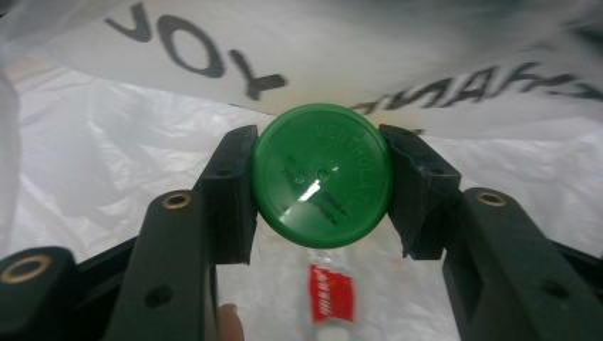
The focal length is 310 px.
Which has the larger depth value, the point at (47, 77) or the point at (366, 303)? Tell me briefly.
The point at (47, 77) is further.
Who is nearer to the camera, the point at (135, 132) or the point at (258, 282)? Tell me briefly.
The point at (258, 282) is the nearer one.
Relative to the camera, is the point at (33, 225) farther off than the point at (101, 274)?
yes
What distance is there between the point at (135, 132) and the point at (366, 303) (centimetres)? Tell me briefly.
About 20 centimetres apart.
Estimate the distance between the camera and the point at (98, 175). Give it in centimetres. Tell me briefly.
It's 20 centimetres away.
Let me check the distance from the point at (33, 225) to the point at (258, 282). Give it in centimetres. Tell me briefly.
The distance is about 14 centimetres.
